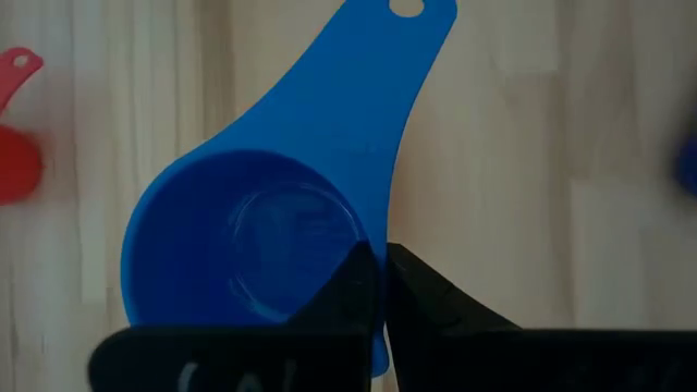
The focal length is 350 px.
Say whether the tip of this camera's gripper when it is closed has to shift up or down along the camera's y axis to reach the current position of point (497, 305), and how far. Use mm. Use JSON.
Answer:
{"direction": "down", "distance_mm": 58}

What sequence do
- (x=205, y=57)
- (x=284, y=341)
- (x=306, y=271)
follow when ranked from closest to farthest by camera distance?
1. (x=284, y=341)
2. (x=306, y=271)
3. (x=205, y=57)

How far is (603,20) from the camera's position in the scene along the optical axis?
249 millimetres

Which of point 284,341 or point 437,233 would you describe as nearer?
point 284,341

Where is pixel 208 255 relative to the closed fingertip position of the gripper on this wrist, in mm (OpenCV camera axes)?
(-62, 1, 19)

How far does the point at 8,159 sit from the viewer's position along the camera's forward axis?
27.2cm

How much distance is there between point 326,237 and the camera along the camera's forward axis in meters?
0.13

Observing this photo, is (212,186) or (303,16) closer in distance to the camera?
(212,186)

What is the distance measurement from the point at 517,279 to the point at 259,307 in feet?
0.65

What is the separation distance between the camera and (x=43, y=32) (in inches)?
11.99

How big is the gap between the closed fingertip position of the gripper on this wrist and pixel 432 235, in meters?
0.16

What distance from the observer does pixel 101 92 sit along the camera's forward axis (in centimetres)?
29.7

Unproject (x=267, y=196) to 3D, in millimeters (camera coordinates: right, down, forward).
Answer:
(-32, -1, 133)

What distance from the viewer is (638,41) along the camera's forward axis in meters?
0.25

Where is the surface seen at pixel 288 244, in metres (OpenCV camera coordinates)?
(-0.024, 0.017, 0.134)

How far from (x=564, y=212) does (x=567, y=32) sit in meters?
0.13

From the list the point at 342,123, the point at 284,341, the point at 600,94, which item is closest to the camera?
the point at 284,341

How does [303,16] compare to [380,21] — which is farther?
[303,16]

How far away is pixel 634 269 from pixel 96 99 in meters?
0.44

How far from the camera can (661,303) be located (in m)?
0.24

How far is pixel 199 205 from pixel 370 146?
62 millimetres

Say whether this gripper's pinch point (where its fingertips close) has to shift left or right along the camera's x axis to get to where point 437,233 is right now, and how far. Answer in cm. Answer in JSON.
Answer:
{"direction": "right", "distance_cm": 5.4}

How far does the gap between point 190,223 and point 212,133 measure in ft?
0.60

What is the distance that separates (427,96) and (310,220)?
0.17m

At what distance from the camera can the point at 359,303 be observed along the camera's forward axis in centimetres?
6.7

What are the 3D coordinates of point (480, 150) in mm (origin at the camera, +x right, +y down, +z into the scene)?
(95, -36, 258)

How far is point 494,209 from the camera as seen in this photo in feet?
0.84
